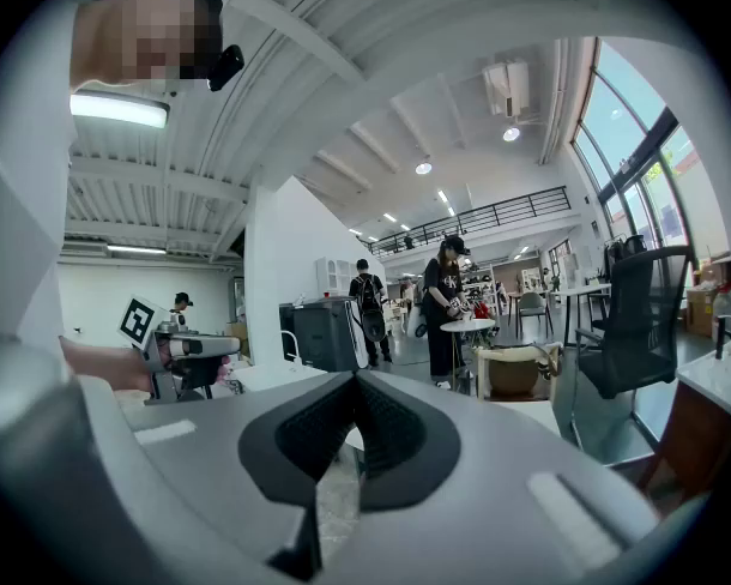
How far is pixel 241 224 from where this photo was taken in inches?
102.63

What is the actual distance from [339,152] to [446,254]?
18.482 feet

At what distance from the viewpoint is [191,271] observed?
3441mm

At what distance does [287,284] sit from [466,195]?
21.723 feet

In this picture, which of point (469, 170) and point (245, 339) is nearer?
point (245, 339)

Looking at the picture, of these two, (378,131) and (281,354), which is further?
(378,131)

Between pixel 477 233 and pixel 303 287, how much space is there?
5530 millimetres

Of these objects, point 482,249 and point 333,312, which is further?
point 482,249

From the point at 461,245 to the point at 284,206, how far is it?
3.070 m

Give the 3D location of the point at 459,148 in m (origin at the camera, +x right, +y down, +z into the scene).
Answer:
(3.318, -4.929, 4.848)

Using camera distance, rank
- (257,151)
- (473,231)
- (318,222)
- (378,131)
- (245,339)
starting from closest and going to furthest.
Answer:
(257,151) < (245,339) < (318,222) < (378,131) < (473,231)

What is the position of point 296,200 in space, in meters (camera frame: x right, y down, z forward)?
(-1.396, -1.867, 3.294)

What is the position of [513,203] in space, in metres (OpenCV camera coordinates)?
(4.820, -2.811, 4.586)

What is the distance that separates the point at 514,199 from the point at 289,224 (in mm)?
6571

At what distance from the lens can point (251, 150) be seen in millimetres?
1451

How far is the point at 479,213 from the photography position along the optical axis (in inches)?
206.54

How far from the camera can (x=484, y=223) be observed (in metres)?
5.145

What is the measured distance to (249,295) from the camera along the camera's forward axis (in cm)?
181.1

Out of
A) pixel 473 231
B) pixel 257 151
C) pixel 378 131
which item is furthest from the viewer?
pixel 473 231

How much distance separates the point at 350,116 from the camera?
1.103 metres

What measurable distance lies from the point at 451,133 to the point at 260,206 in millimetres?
6197

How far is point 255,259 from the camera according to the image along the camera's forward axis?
1.731 metres

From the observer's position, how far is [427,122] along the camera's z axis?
4.018 m
